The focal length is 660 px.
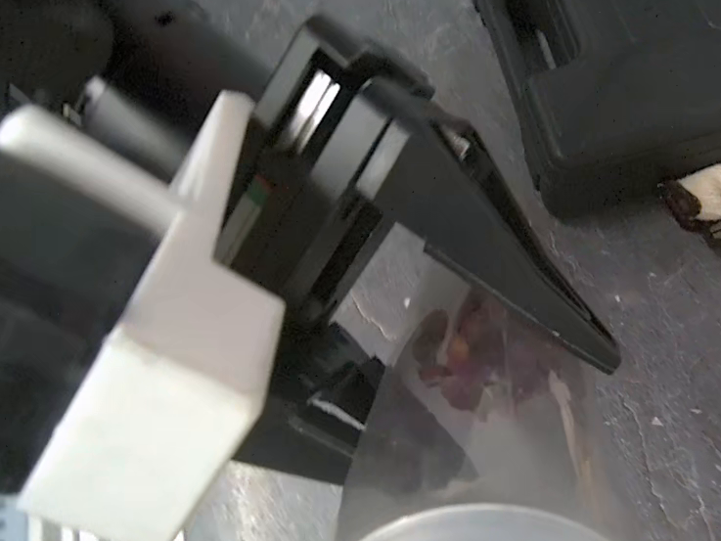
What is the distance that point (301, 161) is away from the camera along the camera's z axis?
0.153m

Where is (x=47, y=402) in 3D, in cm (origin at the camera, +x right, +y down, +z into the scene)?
(-3.6, 1.5, 8.7)

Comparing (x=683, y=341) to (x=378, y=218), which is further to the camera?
(x=683, y=341)

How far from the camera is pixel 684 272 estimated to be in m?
0.392

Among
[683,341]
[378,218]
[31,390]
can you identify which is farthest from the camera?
[683,341]

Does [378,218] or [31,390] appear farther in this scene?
[378,218]

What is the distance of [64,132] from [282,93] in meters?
0.054

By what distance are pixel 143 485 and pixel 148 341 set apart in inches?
0.76

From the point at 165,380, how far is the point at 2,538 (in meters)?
0.396

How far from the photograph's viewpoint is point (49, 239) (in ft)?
0.299

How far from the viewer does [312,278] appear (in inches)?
6.53

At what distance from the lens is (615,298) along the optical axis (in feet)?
1.294

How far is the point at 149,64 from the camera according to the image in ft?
0.576

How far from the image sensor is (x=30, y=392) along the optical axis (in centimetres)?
8.7

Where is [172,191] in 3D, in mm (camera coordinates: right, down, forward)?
(-29, -11, 115)

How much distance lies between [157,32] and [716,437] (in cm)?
33.6

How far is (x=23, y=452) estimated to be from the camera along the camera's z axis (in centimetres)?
9.0

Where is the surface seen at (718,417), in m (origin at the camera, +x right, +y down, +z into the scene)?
(0.211, 0.080, 0.349)

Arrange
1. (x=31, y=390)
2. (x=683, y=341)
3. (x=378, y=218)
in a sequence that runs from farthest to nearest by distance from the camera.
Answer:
(x=683, y=341) → (x=378, y=218) → (x=31, y=390)

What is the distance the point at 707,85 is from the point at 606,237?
0.343 ft

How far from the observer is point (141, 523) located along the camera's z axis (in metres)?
0.094
